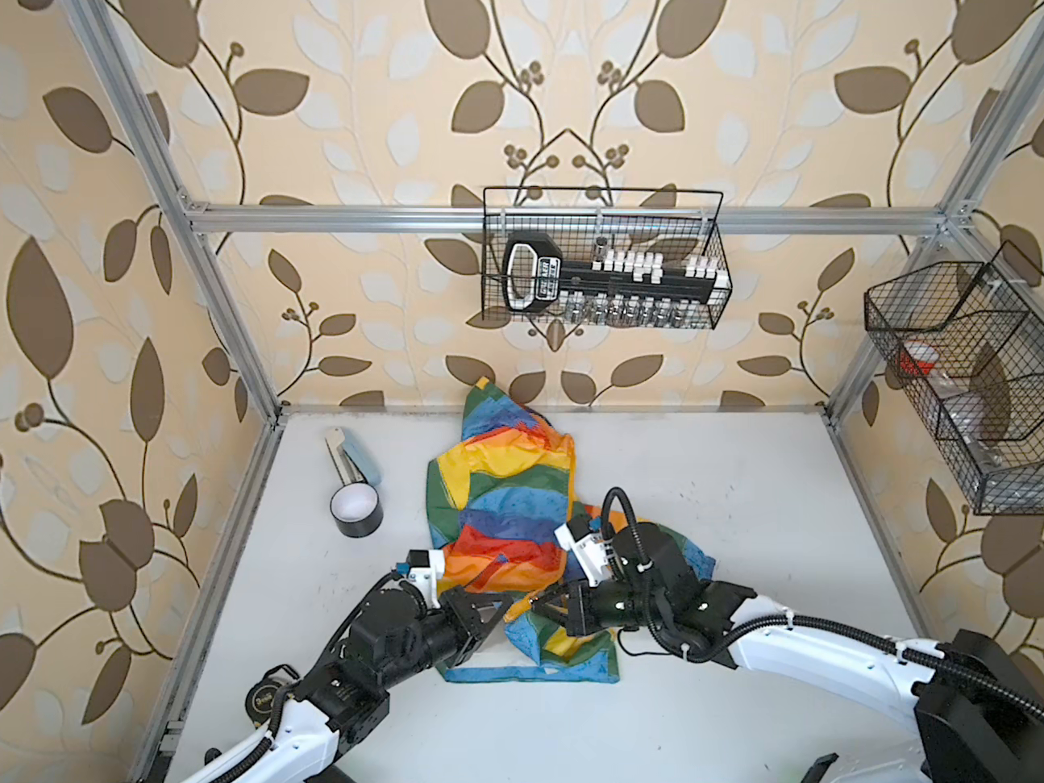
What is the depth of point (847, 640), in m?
0.515
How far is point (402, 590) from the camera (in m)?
0.643
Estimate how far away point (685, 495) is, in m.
1.095
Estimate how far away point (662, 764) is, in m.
0.816
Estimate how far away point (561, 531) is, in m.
0.766
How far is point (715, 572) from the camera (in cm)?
99.6
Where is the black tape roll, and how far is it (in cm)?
(355, 508), 107.7 cm
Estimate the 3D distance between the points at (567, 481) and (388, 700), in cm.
54.5
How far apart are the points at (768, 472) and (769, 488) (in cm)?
3.1
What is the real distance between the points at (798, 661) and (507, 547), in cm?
51.5
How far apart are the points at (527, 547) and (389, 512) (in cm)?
27.4
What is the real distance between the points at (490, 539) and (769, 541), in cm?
48.4
